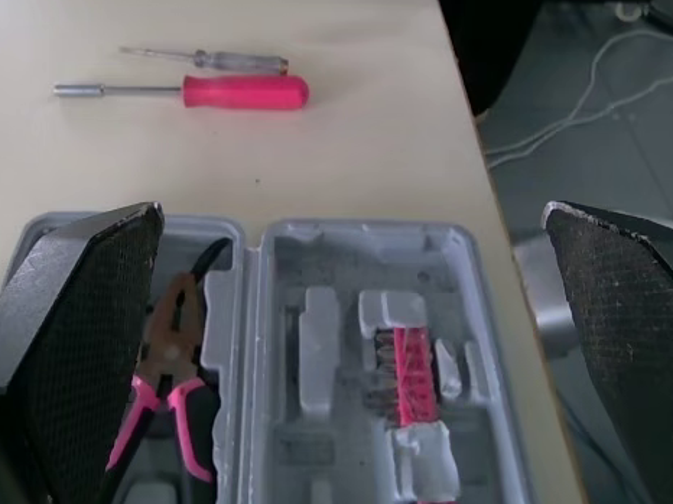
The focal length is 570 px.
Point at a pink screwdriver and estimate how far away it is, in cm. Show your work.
Location: (259, 91)
Endpoints: (54, 92), (308, 92)
Apparent span = 308 - 54 = 254 px
True span ≈ 17.2 cm
Distance from the camera = focal length · true span / apparent span = 570 · 17.2 / 254 = 38.6 cm
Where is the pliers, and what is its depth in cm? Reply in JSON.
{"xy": [165, 380], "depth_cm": 25.9}
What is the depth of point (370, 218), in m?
0.34
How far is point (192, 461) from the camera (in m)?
0.24
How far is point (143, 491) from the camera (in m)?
0.23
